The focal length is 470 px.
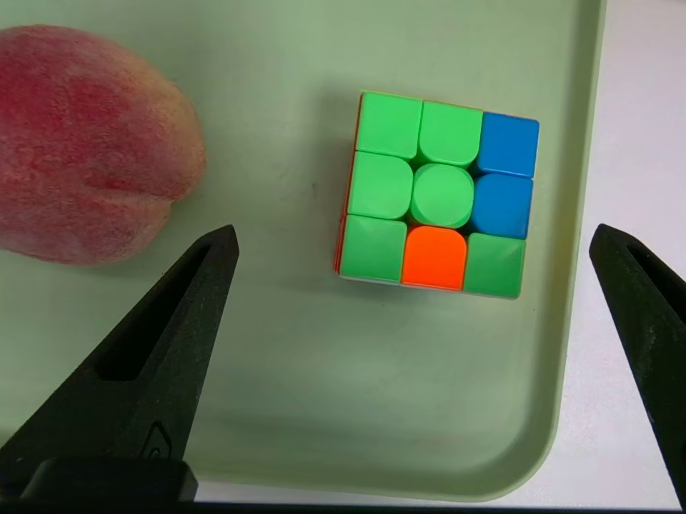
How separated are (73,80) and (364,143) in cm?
7.6

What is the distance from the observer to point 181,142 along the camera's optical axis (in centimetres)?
14.4

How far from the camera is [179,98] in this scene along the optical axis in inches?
6.02

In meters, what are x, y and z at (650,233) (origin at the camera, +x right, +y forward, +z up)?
(0.137, 0.197, 0.011)

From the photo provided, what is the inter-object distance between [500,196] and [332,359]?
0.094 meters

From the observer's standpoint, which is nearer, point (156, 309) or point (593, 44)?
point (156, 309)

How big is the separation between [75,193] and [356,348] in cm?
11.3

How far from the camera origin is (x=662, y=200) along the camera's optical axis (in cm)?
19.7

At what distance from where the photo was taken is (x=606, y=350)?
0.194 m

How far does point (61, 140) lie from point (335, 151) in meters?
0.100

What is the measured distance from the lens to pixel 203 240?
111 mm

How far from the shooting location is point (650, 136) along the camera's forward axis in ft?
0.649

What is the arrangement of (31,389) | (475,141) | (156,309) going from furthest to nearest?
(31,389) > (475,141) > (156,309)

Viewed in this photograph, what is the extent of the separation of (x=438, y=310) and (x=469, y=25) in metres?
0.122

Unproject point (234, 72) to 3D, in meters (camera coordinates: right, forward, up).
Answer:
(-0.043, 0.189, 0.074)

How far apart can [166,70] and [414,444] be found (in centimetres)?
18.1

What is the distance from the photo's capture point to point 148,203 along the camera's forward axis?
0.483 feet

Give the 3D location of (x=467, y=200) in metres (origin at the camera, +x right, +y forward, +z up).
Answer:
(0.037, 0.135, 0.017)

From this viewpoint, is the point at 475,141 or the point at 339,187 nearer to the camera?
the point at 475,141

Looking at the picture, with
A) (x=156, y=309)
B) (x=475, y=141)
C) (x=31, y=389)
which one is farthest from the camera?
(x=31, y=389)

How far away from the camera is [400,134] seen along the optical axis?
13.5 cm

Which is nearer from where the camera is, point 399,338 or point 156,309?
point 156,309

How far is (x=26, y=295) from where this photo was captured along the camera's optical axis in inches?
7.24
